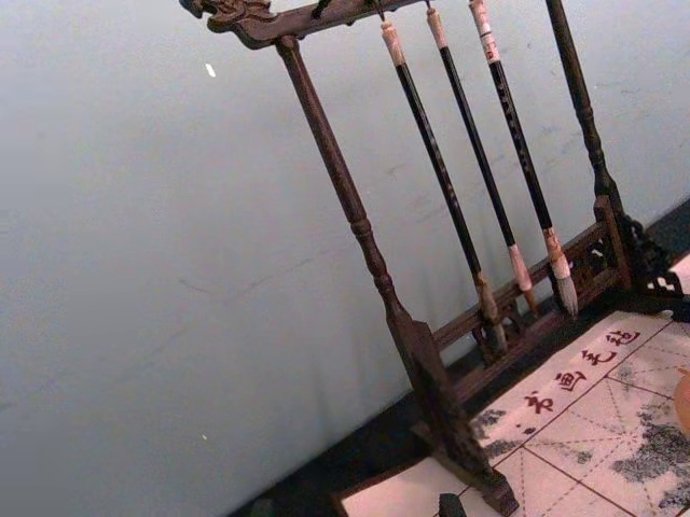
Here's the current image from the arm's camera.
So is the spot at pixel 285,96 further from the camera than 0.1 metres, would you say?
Yep
